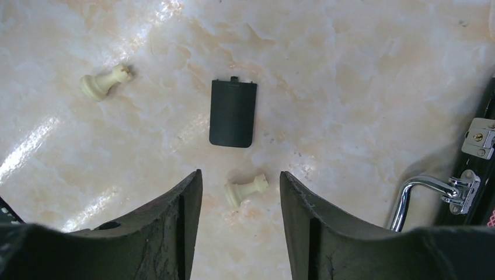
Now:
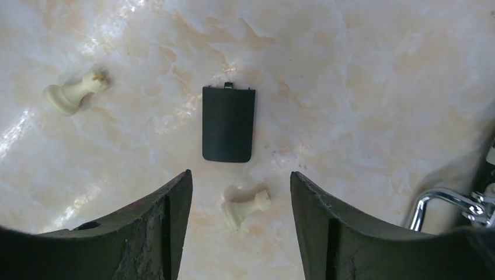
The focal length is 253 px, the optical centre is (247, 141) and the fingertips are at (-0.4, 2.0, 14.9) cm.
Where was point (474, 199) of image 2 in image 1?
[450, 184]
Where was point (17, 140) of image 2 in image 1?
[52, 123]
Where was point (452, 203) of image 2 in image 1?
[431, 188]
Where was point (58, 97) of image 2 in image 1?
[92, 85]
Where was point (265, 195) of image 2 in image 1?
[263, 177]
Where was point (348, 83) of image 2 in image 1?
[337, 79]
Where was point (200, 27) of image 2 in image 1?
[212, 30]
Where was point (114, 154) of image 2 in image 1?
[133, 138]
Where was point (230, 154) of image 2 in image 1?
[233, 140]
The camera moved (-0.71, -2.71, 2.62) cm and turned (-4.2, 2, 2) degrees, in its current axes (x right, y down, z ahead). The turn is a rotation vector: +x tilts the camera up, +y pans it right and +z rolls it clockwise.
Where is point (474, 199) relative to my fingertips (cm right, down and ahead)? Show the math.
Same point in image 1: (450, 184)
Lens distortion: small
With the camera's turn undone = (450, 184) rotated by (4.2, -2, -2) degrees = (435, 158)
Shift in y = 158 − 199 = -41 px
Pixels from centre = 158 − 141 = 17 px
Depth = (focal length × move down − pixels from centre × move ahead) ÷ shift = (253 × (-2.71) − 17 × 2.62) ÷ (-41) = (-685.63 − 44.54) ÷ (-41) = -730.17 ÷ (-41) = 17.8 cm
Right of the camera ≈ 16.2 cm
Down from the camera ≈ 4.1 cm
From the fingertips = (right, down, depth) − fingertips = (16.2, 4.1, 17.8) − (-0.4, 2.0, 14.9) = (16.6, 2.1, 2.9) cm
Is that point where the fingertips would close? no
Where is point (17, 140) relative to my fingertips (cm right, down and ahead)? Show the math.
Same point in image 1: (52, 123)
Lens distortion: small
With the camera's turn undone = (52, 123) rotated by (4.2, -2, -2) degrees = (35, 111)
Shift in y = 111 − 140 = -29 px
Pixels from centre = 111 − 141 = -30 px
Depth = (focal length × move down − pixels from centre × move ahead) ÷ shift = (253 × (-2.71) − (-30) × 2.62) ÷ (-29) = (-685.63 − (-78.6)) ÷ (-29) = -607.03 ÷ (-29) = 20.9 cm
Right of the camera ≈ -19.3 cm
Down from the camera ≈ -0.1 cm
From the fingertips = (right, down, depth) − fingertips = (-19.3, -0.1, 20.9) − (-0.4, 2.0, 14.9) = (-18.9, -2.1, 6.0) cm
Is that point where the fingertips would close? no
